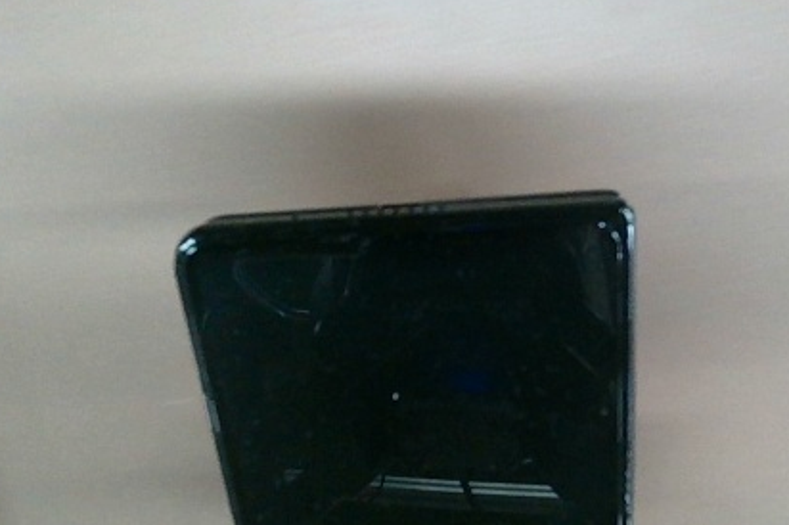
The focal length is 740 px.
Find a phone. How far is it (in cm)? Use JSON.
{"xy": [416, 365], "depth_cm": 11.8}
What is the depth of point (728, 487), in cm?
22.4
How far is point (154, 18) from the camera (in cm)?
17.4
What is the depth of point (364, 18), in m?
0.177
